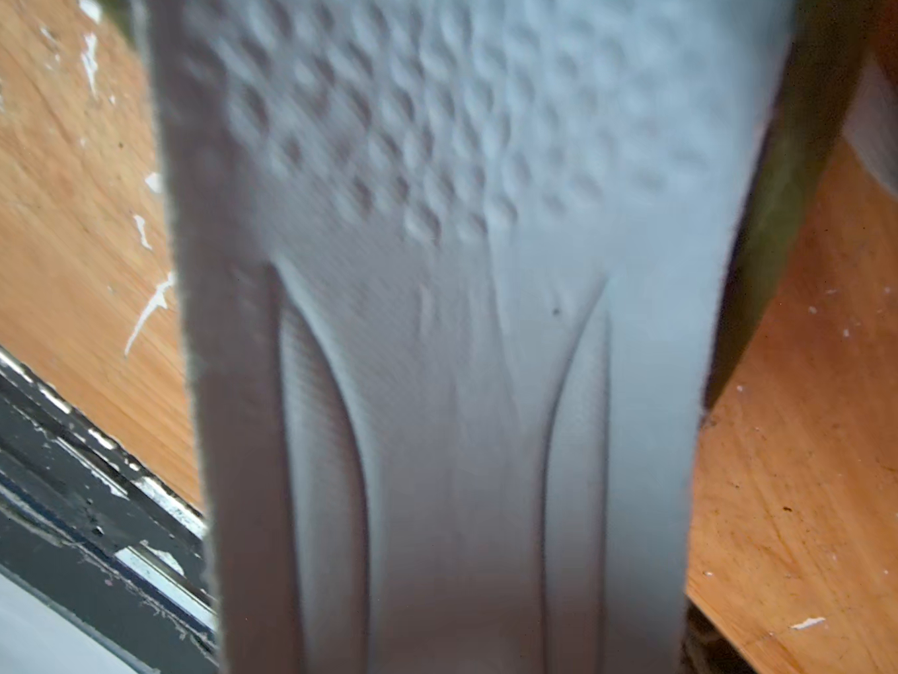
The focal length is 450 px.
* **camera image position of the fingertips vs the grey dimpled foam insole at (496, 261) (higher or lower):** lower
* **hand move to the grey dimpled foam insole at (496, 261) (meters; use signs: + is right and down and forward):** 0.001, -0.073, -0.012
